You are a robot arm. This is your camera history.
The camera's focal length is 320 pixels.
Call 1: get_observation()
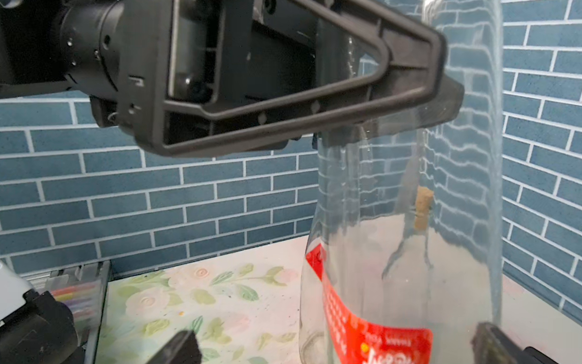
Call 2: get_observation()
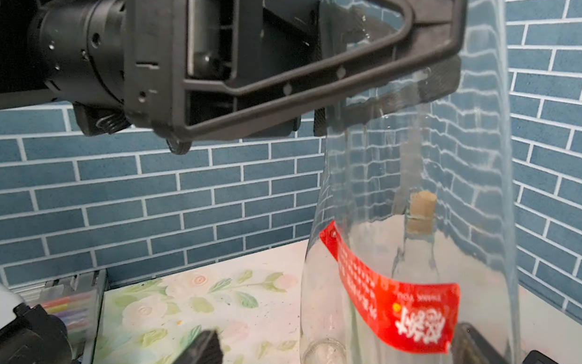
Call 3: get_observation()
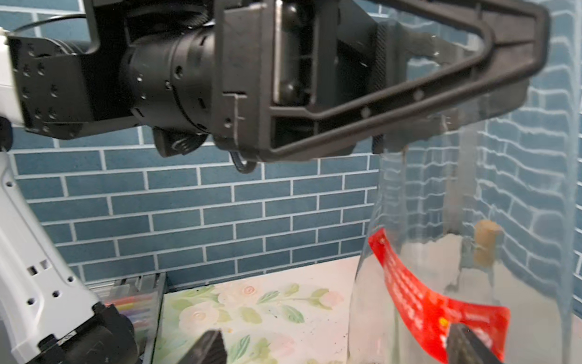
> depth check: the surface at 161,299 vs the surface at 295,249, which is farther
surface at 295,249
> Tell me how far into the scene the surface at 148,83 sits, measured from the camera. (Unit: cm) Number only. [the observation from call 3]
17.2
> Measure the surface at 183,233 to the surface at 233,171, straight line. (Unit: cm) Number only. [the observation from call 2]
15.7
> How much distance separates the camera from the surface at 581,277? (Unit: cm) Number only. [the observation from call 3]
56.1
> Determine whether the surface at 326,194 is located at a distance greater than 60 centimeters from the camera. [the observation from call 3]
yes
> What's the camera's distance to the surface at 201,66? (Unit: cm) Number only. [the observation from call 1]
9.9
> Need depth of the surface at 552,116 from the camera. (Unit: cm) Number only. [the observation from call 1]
53.5
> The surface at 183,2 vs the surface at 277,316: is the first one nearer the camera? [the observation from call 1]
yes
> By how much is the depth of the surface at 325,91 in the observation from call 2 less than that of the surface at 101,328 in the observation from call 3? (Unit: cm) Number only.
28.3
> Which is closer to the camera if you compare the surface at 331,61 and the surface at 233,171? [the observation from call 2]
surface at 331,61
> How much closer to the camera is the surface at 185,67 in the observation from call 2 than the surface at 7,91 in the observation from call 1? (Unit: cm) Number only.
7.8
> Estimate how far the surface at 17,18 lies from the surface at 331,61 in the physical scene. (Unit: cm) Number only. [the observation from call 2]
16.0
